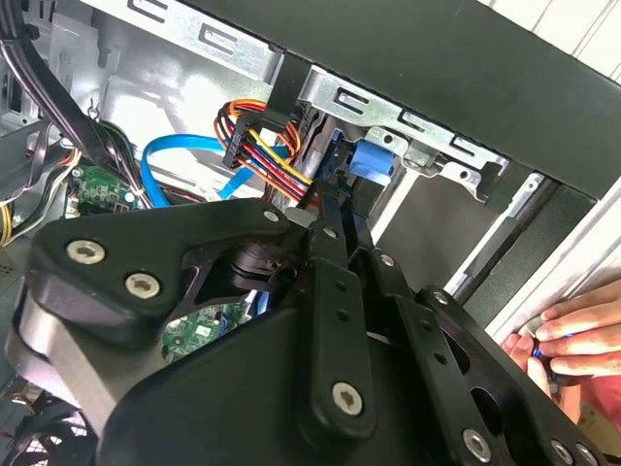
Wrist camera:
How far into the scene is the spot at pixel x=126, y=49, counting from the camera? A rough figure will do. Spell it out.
twenty-seven centimetres
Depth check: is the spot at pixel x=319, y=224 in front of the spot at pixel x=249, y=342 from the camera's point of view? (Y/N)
N
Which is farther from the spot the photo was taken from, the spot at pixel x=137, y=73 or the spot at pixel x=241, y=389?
the spot at pixel x=137, y=73
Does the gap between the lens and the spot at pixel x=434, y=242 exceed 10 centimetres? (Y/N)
Y
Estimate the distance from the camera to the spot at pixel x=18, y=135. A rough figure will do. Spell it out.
twenty-two centimetres
